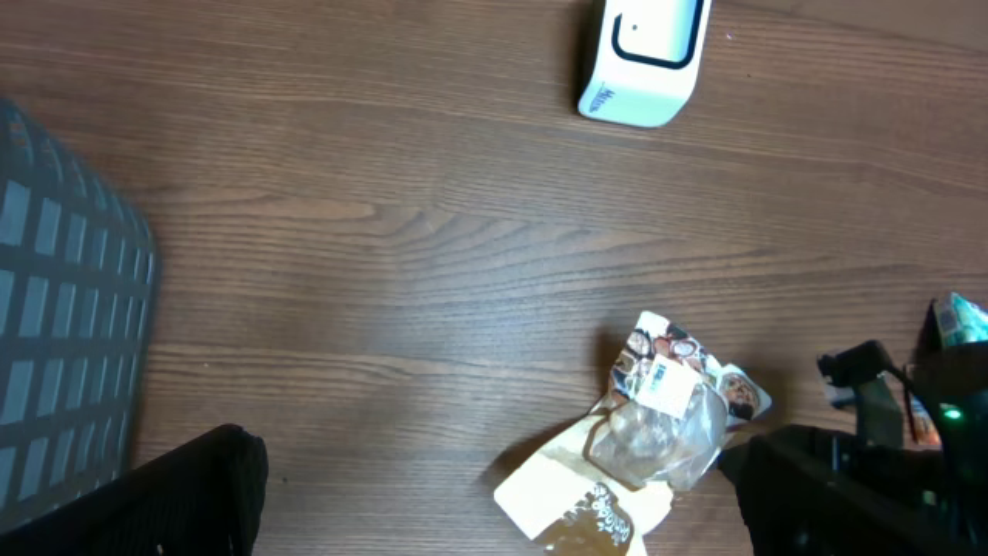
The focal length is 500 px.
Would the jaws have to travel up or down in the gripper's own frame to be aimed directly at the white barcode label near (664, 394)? Down
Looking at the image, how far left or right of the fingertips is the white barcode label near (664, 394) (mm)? Right 130 mm
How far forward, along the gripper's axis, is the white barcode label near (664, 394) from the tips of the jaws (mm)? 238 mm
